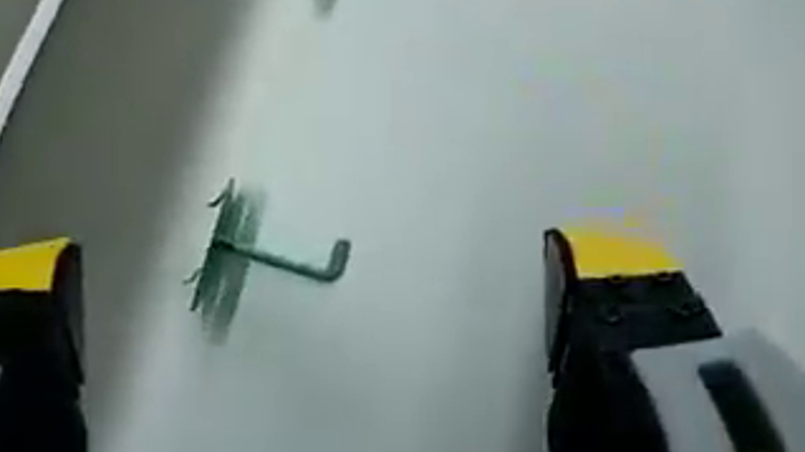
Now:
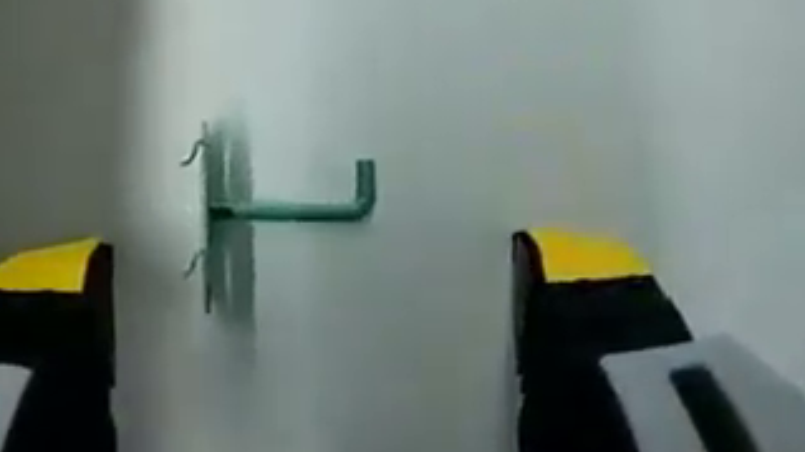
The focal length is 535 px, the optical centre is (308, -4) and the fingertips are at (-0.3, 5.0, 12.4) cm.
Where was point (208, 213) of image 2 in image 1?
[212, 242]
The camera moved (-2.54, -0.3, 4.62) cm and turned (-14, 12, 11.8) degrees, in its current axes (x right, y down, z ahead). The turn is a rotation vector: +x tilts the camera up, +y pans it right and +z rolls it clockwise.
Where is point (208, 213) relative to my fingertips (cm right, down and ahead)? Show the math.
Match in image 1: (212, 242)
Lens distortion: too large to triangulate
Estimated depth ≈ 12.2 cm
Right of the camera ≈ -2.4 cm
Down from the camera ≈ 5.3 cm
Offset = (right, down, depth) - fingertips = (-2.4, 5.3, 12.2) - (-0.3, 5.0, 12.4) = (-2.1, 0.3, -0.2) cm
Between the fingers? maybe
